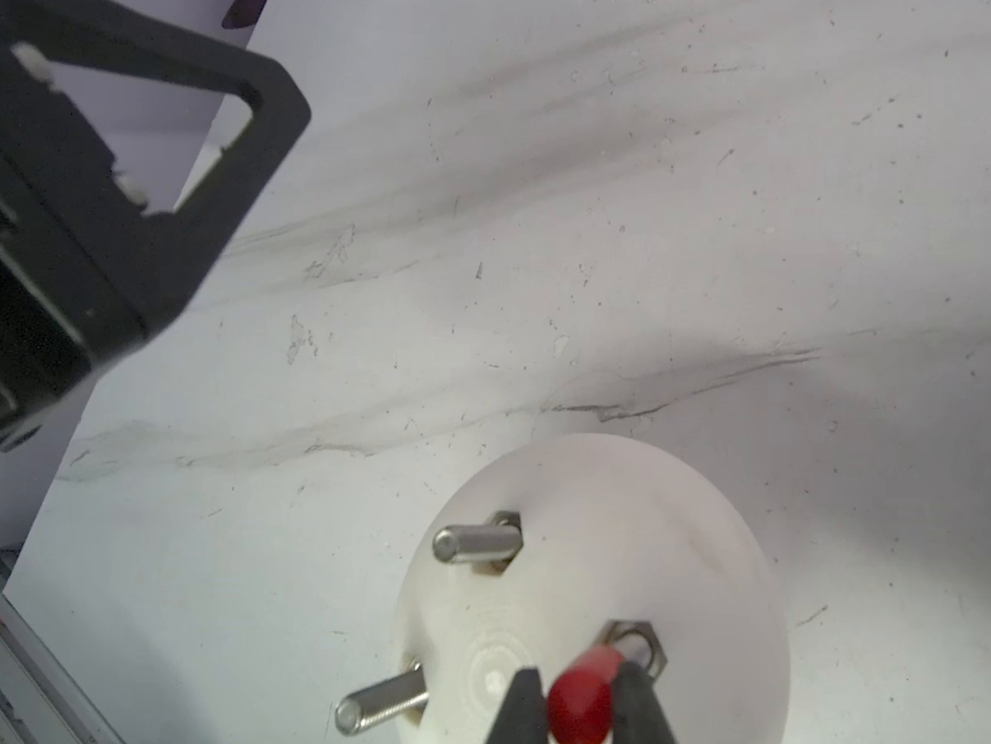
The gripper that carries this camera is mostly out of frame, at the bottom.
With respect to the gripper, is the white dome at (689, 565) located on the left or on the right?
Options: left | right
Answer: right
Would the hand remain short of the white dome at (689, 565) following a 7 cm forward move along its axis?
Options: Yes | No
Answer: No
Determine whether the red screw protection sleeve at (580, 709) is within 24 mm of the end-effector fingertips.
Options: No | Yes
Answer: Yes
